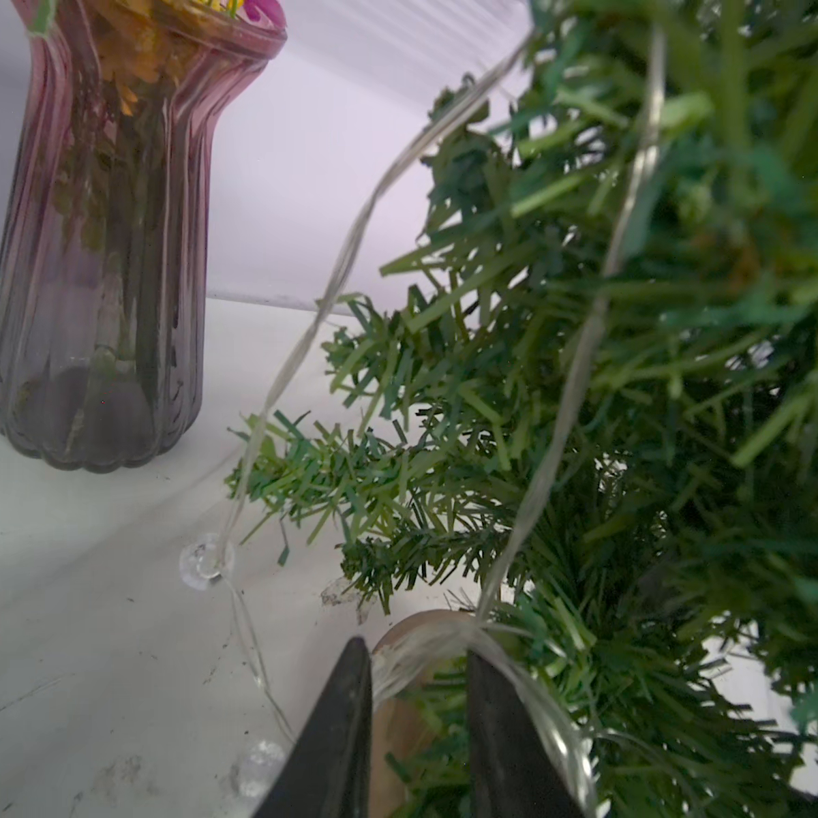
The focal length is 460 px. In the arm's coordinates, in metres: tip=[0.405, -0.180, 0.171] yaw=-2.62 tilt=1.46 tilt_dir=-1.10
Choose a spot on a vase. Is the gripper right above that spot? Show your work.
Vase: at (90, 365)
Where the gripper would land: (428, 661)
Offset right in the picture ≈ -0.135 m
Offset up in the picture ≈ 0.136 m
Picture right, in the arm's axes = (cos(yaw), sin(yaw)) = (cos(-2.62), sin(-2.62)) = (-0.867, -0.498)
Picture up, in the arm's axes = (-sin(yaw), cos(yaw)) = (0.498, -0.867)
Move = offset right · picture right + offset up · picture up = -0.135 · (-0.867, -0.498) + 0.136 · (0.498, -0.867) = (0.185, -0.051) m
Target = tip + move = (0.405, -0.180) + (0.185, -0.051) = (0.590, -0.231) m
Distance to move = √(0.185² + (-0.051)²) = 0.192 m
Lined up (within 0.02 m)? 0.192 ≥ 0.02, so no
